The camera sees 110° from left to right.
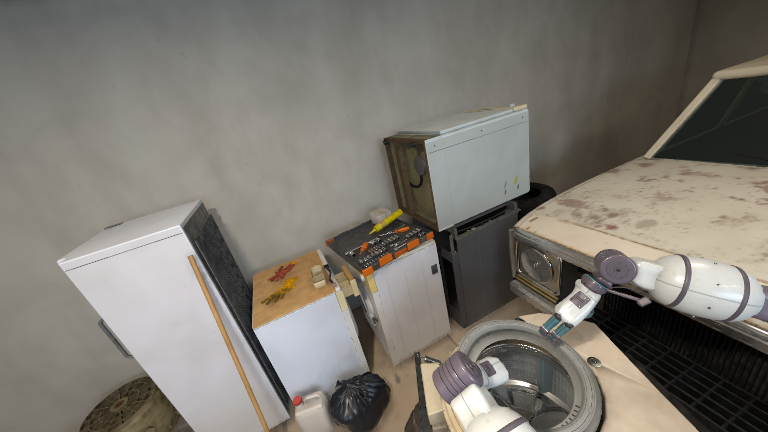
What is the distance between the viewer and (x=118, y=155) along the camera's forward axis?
1.637 m

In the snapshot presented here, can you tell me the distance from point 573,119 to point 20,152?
4565mm

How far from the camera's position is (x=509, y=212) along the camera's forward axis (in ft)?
6.535

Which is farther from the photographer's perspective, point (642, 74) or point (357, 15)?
point (642, 74)

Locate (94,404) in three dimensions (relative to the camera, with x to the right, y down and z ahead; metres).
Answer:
(-2.076, 1.352, 1.953)

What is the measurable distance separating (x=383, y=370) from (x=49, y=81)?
2.600 meters

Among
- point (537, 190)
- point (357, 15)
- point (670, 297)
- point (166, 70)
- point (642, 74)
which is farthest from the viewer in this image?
point (642, 74)

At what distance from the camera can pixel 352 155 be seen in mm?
2219

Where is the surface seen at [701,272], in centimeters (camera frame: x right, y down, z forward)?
(73.4, 13.1, 63.0)

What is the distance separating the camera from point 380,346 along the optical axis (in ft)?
7.101

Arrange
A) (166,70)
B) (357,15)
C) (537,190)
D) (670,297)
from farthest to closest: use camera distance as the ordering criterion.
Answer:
(537,190), (357,15), (166,70), (670,297)

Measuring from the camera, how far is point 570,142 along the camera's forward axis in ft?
10.667

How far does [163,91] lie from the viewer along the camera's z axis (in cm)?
164.1

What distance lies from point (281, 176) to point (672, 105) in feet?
17.818

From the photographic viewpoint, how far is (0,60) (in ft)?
4.461

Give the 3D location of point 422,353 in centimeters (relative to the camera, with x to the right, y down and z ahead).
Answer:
(28.6, 102.1, 202.2)

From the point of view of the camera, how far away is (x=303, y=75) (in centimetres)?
191.9

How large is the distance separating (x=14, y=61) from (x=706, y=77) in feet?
21.964

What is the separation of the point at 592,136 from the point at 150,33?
4.332 m

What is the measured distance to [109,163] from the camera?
1631 mm

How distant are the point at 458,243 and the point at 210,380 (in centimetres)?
166.2

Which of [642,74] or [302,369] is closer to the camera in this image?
[302,369]

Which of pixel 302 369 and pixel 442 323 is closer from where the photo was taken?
pixel 302 369
